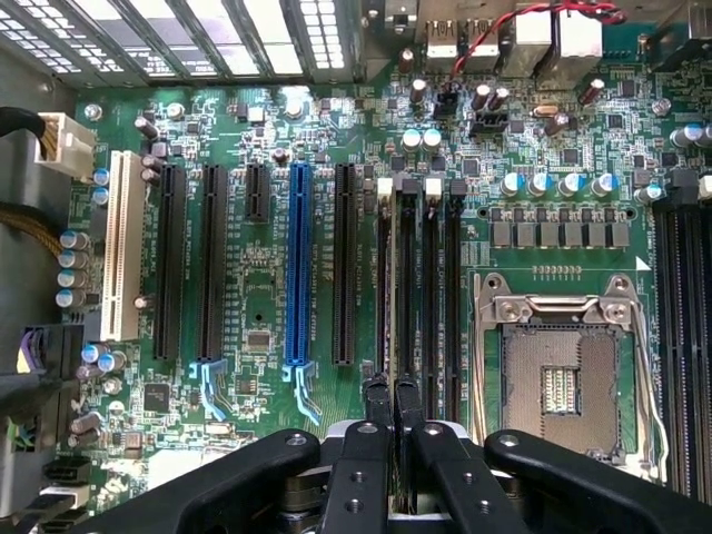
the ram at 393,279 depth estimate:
7.7 inches
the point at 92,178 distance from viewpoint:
8.3 inches
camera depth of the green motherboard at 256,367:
7.9 inches
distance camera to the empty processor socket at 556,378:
7.5 inches
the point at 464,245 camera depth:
7.9 inches
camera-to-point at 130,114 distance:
8.4 inches
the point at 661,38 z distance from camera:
7.7 inches
